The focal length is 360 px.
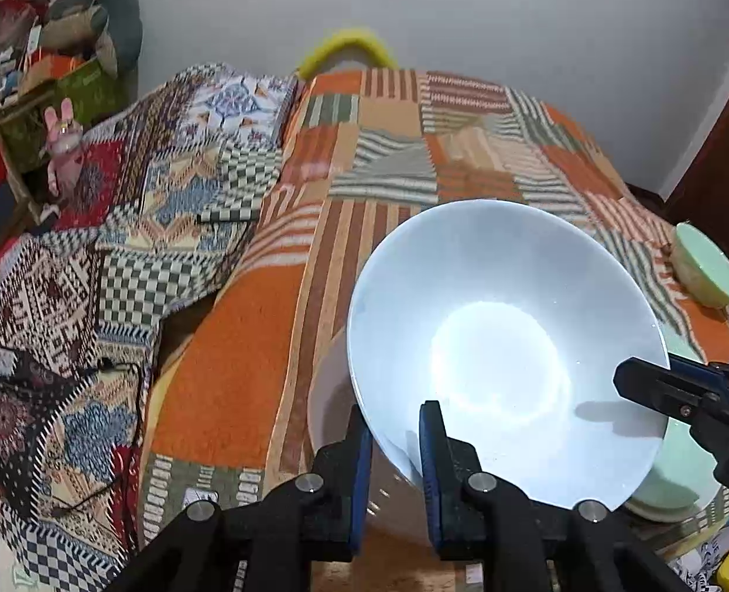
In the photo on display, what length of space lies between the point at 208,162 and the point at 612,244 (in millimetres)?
595

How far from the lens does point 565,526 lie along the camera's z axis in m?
0.057

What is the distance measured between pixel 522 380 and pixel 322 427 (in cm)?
10.6

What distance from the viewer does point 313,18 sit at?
1.082 meters

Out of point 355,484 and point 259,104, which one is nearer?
point 355,484

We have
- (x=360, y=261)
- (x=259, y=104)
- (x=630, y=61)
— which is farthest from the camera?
(x=630, y=61)

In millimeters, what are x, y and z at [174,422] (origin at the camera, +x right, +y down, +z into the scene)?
(-140, 88, 224)

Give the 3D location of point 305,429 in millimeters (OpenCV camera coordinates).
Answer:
(-39, 86, 222)

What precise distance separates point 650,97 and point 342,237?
2.100 meters

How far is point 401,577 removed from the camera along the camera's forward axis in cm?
15.8

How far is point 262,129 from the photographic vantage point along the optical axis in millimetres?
584

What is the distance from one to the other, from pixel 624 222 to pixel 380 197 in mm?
340

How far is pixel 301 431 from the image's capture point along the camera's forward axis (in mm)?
220

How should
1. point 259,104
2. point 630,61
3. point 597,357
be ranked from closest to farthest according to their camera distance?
point 597,357, point 259,104, point 630,61

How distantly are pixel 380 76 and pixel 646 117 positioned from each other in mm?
1772

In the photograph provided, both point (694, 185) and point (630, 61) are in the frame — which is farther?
point (694, 185)

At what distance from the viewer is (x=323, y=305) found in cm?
29.1

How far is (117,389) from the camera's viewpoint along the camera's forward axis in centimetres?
37.8

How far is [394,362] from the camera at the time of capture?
0.475 ft

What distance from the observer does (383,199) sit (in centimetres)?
38.7

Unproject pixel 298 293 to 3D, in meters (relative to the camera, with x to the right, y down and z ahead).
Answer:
(-0.055, -0.003, 0.300)

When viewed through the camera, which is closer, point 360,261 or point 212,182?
point 360,261

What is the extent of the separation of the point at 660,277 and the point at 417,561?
42.5 cm
